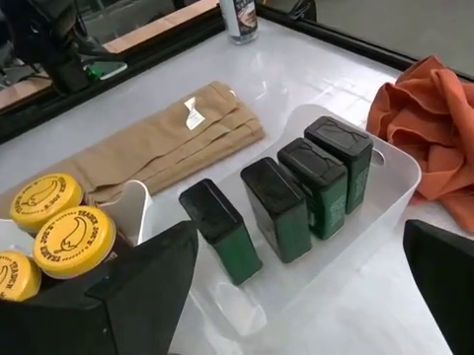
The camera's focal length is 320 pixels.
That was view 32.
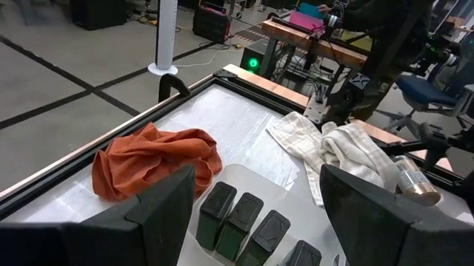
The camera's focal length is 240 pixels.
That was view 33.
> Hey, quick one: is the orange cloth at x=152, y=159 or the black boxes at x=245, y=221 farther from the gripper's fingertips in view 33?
The orange cloth.
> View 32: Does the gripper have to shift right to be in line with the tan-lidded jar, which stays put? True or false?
False.
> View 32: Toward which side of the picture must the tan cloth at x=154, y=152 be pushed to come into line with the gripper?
Right.
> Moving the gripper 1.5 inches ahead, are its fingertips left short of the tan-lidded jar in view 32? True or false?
True.
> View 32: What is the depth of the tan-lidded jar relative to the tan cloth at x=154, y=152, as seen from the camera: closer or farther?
Closer.
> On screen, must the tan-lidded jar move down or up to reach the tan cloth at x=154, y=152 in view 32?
Up.
